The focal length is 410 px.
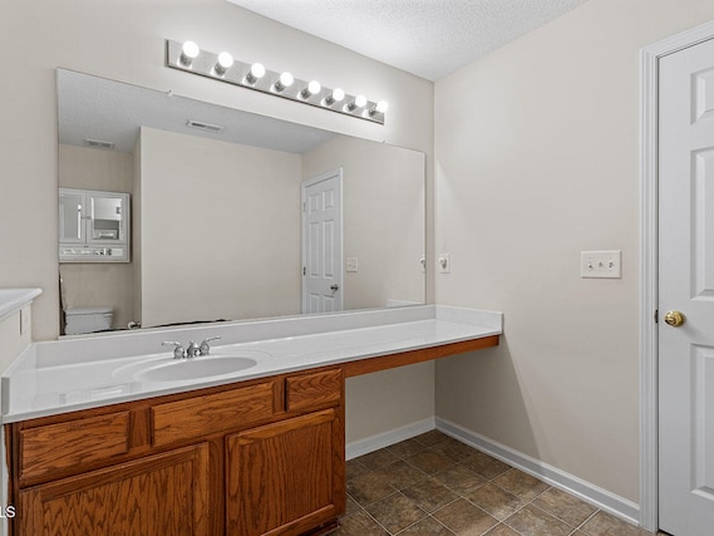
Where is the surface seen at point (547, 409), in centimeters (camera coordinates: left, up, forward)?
(-100, -74, 209)

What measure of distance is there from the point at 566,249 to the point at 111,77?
215 centimetres

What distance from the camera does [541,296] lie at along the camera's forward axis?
2.09 metres

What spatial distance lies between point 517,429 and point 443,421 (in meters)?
0.59

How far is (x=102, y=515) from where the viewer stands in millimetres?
1259

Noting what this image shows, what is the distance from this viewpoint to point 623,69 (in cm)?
174

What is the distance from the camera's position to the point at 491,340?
2305 millimetres

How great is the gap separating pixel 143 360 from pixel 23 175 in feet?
2.66

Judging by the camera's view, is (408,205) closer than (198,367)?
No

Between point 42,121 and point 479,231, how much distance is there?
6.93 ft

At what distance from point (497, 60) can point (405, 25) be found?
592 mm

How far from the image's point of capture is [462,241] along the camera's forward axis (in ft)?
8.30

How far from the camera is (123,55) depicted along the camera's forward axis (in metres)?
1.72

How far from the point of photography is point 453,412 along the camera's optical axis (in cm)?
265

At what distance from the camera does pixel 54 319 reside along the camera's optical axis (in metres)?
1.62

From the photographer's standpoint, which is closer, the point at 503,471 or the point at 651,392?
the point at 651,392

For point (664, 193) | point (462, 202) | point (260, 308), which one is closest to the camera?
point (664, 193)

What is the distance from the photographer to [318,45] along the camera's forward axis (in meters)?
2.22

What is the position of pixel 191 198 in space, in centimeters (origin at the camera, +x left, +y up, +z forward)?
(76, 32, 192)

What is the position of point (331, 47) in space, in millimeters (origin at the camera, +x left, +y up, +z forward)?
(135, 1217, 2265)

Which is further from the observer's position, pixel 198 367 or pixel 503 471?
pixel 503 471

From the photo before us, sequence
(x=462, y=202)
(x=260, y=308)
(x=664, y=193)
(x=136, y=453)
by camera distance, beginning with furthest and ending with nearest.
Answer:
1. (x=462, y=202)
2. (x=260, y=308)
3. (x=664, y=193)
4. (x=136, y=453)

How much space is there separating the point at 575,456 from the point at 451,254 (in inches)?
50.8
